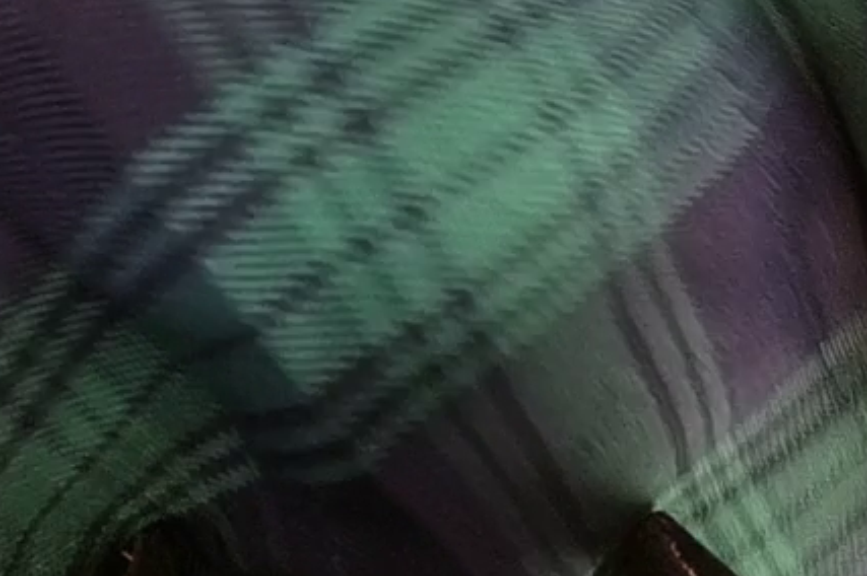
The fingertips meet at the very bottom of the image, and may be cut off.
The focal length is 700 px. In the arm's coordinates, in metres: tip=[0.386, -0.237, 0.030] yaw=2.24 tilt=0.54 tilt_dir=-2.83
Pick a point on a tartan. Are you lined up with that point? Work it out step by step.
Tartan: at (423, 142)
Going straight down, the gripper lands at: (407, 559)
Offset right in the picture ~ 0.000 m
Offset up in the picture ~ 0.058 m
Picture right, in the arm's axes = (cos(yaw), sin(yaw)) = (cos(2.24), sin(2.24)) = (-0.620, 0.784)
Picture up, in the arm's axes = (-sin(yaw), cos(yaw)) = (-0.784, -0.620)
Move = offset right * picture right + offset up * picture up = 0.000 * (-0.620, 0.784) + 0.058 * (-0.784, -0.620) = (-0.045, -0.036) m
New position = tip + move = (0.386, -0.237) + (-0.045, -0.036) = (0.341, -0.273) m
Distance to move = sqrt((-0.045)**2 + (-0.036)**2) = 0.058 m
Lined up (within 0.02 m)? 0.058 >= 0.02, so no
